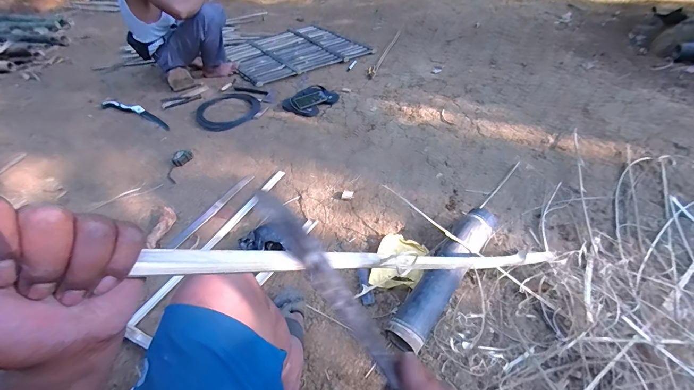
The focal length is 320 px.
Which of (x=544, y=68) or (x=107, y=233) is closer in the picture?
(x=107, y=233)

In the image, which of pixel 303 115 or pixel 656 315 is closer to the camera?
pixel 656 315

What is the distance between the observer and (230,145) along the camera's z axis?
59.07 inches

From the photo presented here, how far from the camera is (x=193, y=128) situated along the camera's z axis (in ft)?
5.240

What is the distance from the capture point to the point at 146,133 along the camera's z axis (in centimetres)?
163.8

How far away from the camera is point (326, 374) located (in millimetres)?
802

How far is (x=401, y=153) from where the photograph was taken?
4.535 ft

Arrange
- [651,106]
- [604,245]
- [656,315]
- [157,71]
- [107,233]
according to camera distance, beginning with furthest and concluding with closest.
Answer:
[157,71], [651,106], [604,245], [656,315], [107,233]

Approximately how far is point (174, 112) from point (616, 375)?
6.677 ft

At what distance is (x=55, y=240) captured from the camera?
0.179 meters

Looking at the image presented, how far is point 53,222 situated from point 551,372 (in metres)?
0.955

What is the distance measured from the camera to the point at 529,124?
1462 mm

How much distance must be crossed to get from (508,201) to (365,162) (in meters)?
0.566

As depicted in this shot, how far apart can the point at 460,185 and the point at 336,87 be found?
1003mm

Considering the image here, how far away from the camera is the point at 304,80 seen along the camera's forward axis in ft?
6.273

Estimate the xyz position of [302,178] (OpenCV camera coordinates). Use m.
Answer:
(-0.185, -0.069, 1.317)

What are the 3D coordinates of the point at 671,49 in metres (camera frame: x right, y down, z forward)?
(2.037, -0.914, 2.002)

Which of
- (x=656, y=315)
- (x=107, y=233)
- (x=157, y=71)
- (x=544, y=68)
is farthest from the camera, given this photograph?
(x=157, y=71)

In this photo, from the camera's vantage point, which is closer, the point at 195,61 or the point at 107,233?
the point at 107,233

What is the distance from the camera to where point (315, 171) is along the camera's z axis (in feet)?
4.381

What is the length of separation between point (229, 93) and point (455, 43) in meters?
1.593

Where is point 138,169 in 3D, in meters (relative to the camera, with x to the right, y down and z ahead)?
(-0.978, -0.121, 1.502)

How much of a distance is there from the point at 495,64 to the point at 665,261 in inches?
56.64
